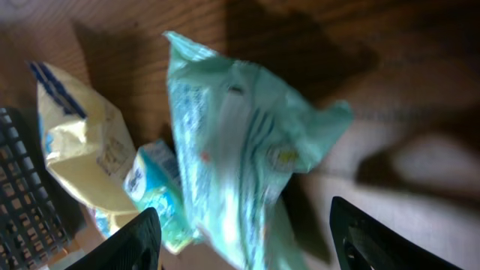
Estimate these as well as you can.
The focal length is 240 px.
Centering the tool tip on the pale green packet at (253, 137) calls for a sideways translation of 6mm to the right.
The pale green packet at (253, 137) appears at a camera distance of 82mm.
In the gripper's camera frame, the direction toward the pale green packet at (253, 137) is up.
